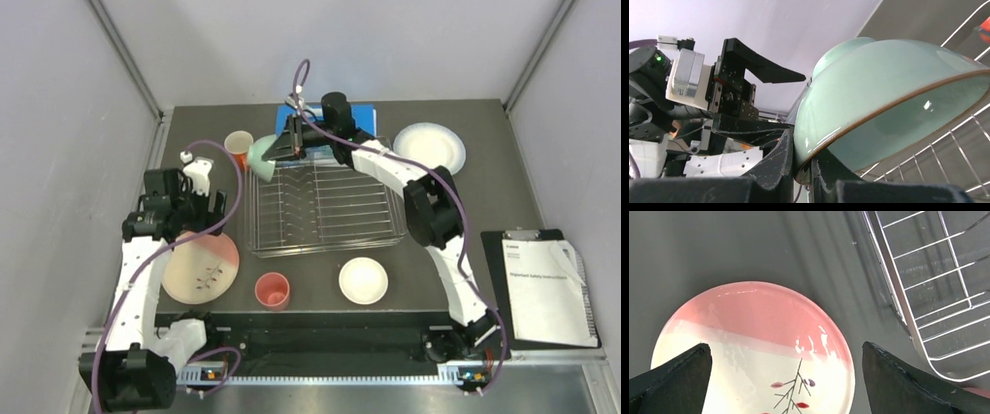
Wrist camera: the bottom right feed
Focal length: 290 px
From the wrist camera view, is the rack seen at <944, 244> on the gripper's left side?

no

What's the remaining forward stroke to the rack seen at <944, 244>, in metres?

approximately 0.154 metres

